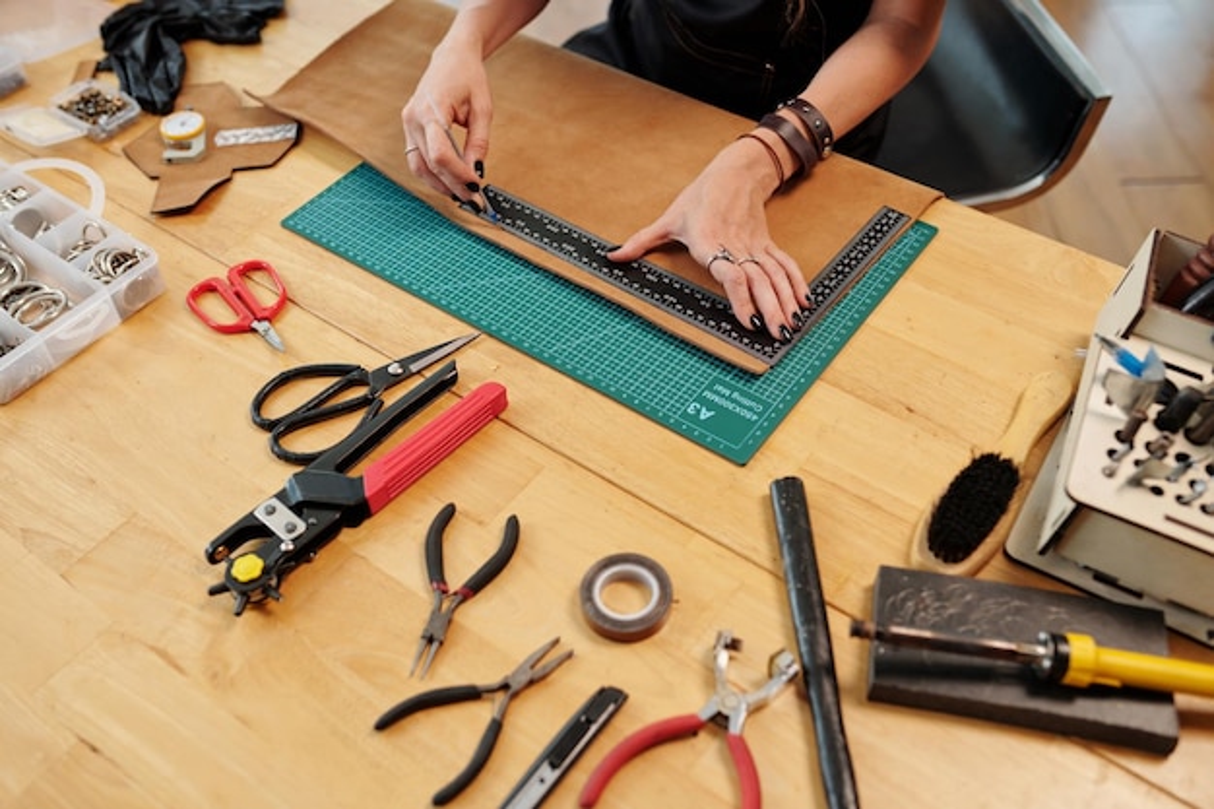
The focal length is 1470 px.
**Question:** The length of the green cutting mat @ <586, 317> is what? I need it in millimetres.
**Answer:** 454

**Question:** Judging by the image, how wide do you think the black brush @ <990, 487> is? I need it in millimetres.
**Answer:** 48

**Question:** Tell me how wide the red handled scissors @ <243, 301> is. I need it in millimetres.
**Answer:** 79

**Question:** Is the leather piece @ <214, 158>'s width under 55 mm? (Y/N)
**Answer:** N.

**Question:** Please, the length of the black handled scissors @ <338, 396>? I need it in millimetres.
**Answer:** 184

**Question:** Let me know the length of the leather working tool @ <346, 493>. I need it in millimetres.
**Answer:** 254

**Question:** Depth comparison between the red handled scissors @ <243, 301> and the black brush @ <990, 487>: which is farther?
**Answer:** red handled scissors

**Question:** How far from the black handled scissors @ <338, 396> is the red handled scissors @ <243, 301>? I need it in millimetres.
**Answer:** 137

